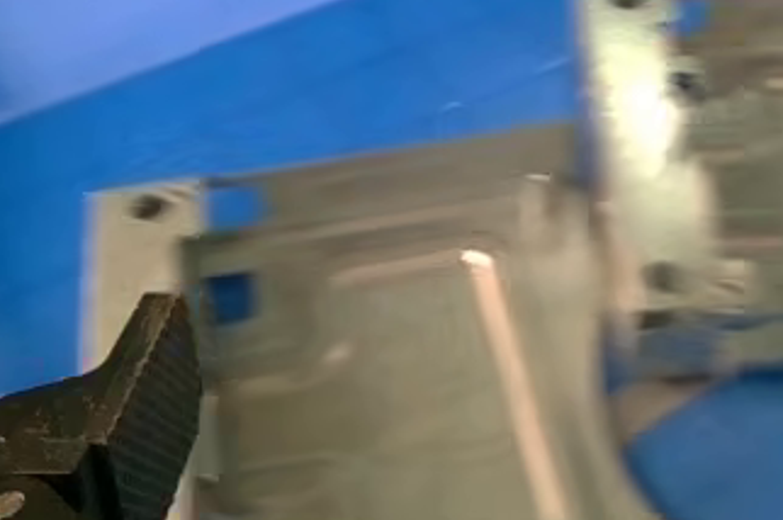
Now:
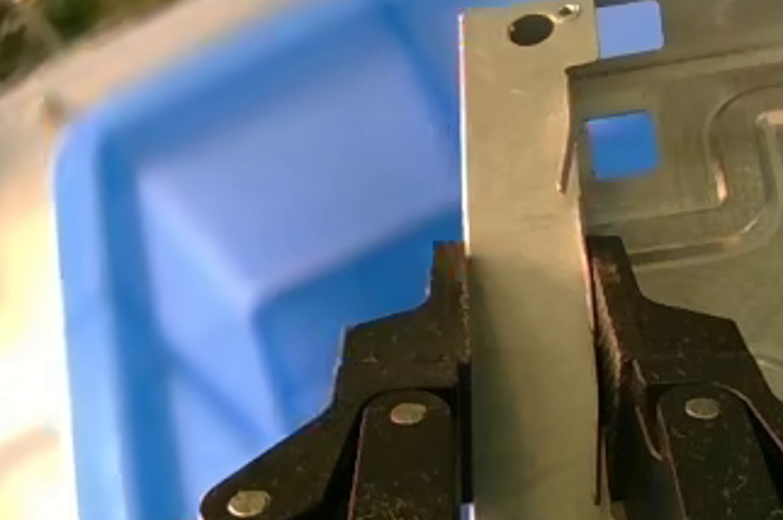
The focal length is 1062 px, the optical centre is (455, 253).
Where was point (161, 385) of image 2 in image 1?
out of view
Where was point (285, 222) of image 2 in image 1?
out of view
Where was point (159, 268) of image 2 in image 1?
out of view
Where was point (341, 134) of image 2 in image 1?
out of view
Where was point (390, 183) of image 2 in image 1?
out of view
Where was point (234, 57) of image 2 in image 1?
out of view
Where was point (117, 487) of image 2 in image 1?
out of view
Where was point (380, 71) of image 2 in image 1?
out of view
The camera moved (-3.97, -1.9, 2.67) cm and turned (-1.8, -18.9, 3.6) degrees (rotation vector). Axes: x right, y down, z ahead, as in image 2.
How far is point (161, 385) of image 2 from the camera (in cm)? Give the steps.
In image 1: out of view, so can't triangulate
Estimated depth ≈ 20.9 cm
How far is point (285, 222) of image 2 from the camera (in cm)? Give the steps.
In image 1: out of view, so can't triangulate
Estimated depth ≈ 28.1 cm
